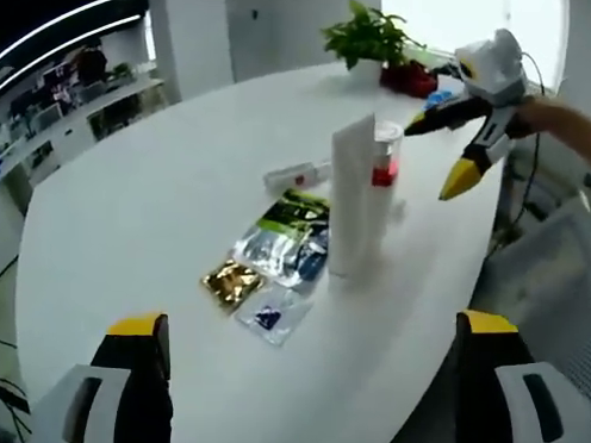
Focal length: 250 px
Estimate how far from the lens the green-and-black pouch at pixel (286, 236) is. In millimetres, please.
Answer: Around 335 millimetres
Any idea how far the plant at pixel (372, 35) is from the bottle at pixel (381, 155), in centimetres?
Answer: Around 89.4 centimetres
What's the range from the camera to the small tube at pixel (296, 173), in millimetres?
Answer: Around 402 millimetres
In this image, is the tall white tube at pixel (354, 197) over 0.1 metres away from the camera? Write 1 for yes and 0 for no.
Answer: 1
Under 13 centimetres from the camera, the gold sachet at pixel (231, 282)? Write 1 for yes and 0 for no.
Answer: 0
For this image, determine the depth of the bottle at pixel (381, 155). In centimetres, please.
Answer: Around 20.2 centimetres
